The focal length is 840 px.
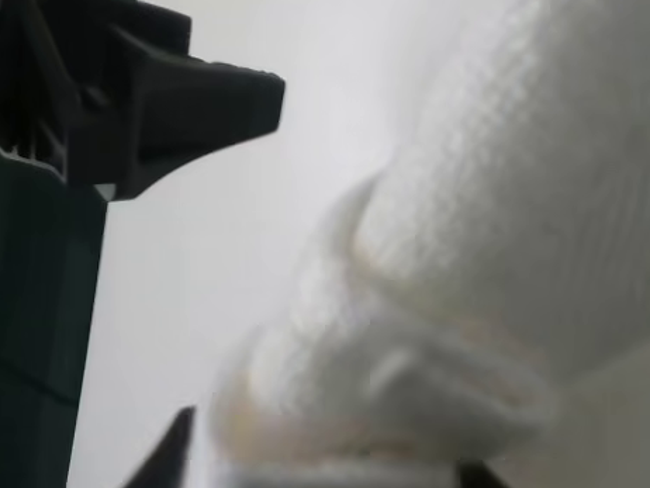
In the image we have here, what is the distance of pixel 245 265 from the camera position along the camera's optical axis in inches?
18.49

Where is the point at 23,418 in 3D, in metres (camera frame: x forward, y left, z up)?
(2.881, 1.032, -0.596)

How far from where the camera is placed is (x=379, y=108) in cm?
38.1

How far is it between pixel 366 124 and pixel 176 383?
23.6 centimetres

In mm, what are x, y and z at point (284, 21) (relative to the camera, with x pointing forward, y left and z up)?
(448, 21, 118)

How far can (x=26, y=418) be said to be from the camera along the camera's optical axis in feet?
9.382

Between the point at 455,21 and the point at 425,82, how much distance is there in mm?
27

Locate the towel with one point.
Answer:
(505,198)

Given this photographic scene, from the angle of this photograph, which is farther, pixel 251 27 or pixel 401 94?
pixel 251 27

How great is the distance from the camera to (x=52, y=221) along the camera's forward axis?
274.1cm

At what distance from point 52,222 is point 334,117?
2.502m

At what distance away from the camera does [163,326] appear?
1.817ft

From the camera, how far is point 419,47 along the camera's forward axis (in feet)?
1.183

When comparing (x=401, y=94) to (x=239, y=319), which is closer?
(x=401, y=94)

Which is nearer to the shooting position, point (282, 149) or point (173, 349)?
point (282, 149)

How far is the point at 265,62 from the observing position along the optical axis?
1.513 feet

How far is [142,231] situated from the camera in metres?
0.589

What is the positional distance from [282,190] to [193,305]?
12.0 centimetres
